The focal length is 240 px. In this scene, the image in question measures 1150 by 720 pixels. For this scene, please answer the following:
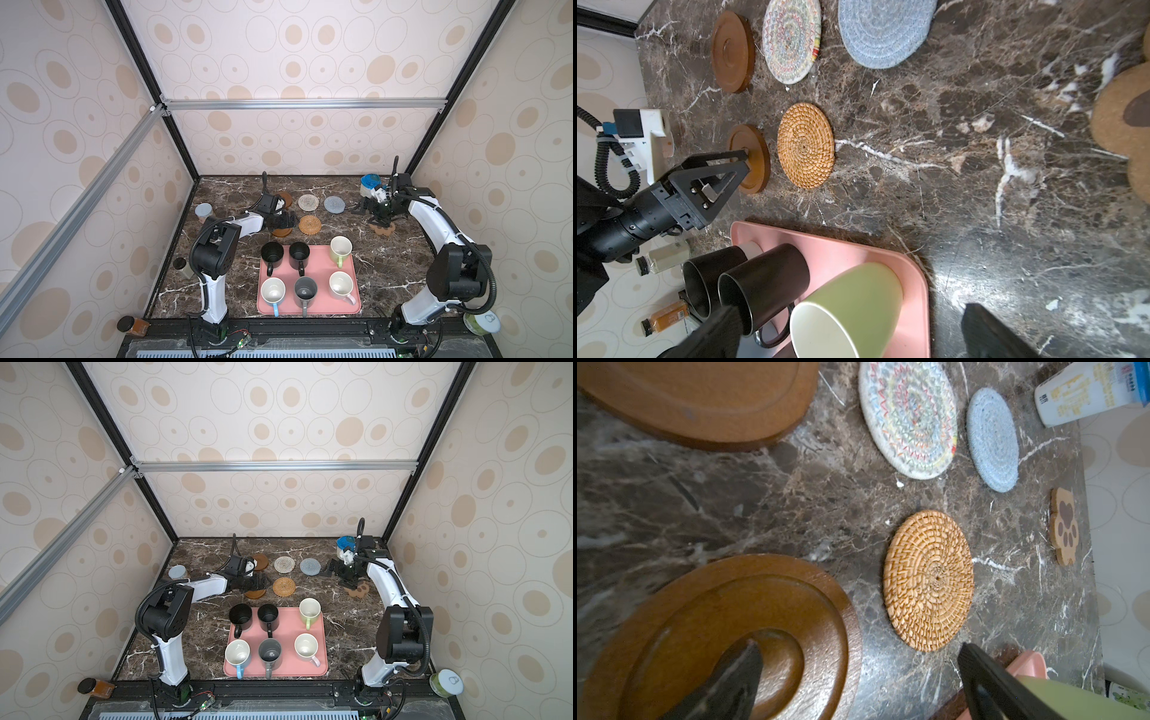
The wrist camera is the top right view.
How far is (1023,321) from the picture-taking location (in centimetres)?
20.8

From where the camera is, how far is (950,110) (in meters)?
0.213

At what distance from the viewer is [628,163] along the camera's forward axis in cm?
27.5

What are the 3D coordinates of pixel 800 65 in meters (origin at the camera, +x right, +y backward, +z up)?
(-0.078, -0.289, 0.130)

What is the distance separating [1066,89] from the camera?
17.2cm

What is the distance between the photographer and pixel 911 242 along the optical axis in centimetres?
25.2

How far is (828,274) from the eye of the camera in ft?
1.070

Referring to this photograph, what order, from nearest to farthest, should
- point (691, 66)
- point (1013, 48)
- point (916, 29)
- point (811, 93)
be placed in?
point (1013, 48), point (916, 29), point (811, 93), point (691, 66)

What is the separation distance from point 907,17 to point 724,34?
0.307 metres

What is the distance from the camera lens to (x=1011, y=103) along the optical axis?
0.189 m

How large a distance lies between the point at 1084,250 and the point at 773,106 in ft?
1.195

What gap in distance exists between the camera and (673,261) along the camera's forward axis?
1.877ft

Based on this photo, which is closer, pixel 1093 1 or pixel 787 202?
pixel 1093 1

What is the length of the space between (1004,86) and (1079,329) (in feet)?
0.609

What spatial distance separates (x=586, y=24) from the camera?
548 millimetres

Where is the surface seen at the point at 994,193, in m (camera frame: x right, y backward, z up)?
(0.110, -0.205, -0.012)

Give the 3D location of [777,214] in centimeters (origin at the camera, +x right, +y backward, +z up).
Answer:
(-14.1, -37.4, -5.4)

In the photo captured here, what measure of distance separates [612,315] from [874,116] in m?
0.872

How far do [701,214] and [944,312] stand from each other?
291 millimetres

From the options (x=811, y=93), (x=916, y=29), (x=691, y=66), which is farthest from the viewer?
(x=691, y=66)

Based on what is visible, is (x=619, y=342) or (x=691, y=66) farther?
(x=619, y=342)

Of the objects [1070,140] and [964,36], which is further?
[964,36]

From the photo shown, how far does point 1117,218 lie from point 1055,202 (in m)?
0.034
